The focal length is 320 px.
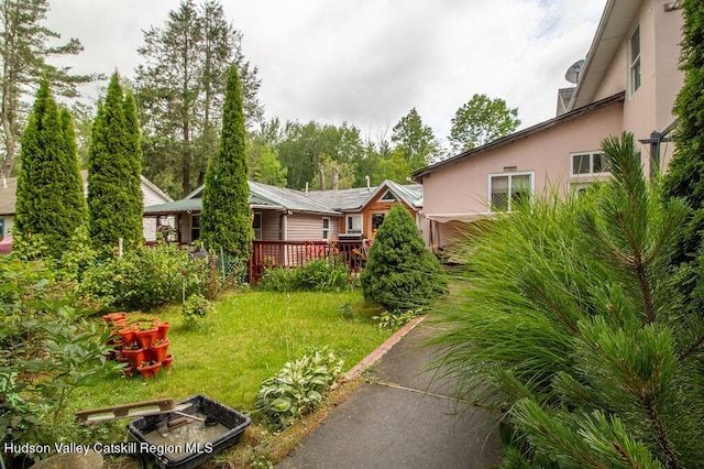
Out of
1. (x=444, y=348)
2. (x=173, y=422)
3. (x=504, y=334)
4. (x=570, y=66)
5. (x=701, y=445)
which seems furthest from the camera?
(x=570, y=66)

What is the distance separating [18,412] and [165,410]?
0.78 meters

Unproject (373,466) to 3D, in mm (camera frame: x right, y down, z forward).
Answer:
(135, 1457, 2029)

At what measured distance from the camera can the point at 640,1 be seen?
5.82 meters

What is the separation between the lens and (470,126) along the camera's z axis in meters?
35.3

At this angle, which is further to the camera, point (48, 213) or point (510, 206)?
point (48, 213)

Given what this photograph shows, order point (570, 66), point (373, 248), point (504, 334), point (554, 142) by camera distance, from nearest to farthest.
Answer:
point (504, 334), point (373, 248), point (554, 142), point (570, 66)

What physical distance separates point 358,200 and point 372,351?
17241 millimetres

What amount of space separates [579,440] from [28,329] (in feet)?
9.43

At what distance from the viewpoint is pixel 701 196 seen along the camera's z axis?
111cm

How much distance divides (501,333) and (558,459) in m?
1.04

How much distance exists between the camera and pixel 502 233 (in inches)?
83.7

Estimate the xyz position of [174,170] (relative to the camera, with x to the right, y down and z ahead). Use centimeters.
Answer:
(-1240, -449, 2252)

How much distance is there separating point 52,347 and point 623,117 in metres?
10.9

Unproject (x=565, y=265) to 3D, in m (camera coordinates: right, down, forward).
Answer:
(1.02, 0.15, 1.53)

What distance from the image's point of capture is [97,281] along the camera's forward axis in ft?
17.9

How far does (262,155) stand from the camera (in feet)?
114

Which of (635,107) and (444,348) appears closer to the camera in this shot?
(444,348)

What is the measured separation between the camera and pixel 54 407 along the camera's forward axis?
1997mm

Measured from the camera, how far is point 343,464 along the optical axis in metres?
2.07

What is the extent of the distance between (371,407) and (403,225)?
340 centimetres

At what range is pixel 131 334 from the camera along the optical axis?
138 inches

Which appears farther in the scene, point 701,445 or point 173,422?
point 173,422
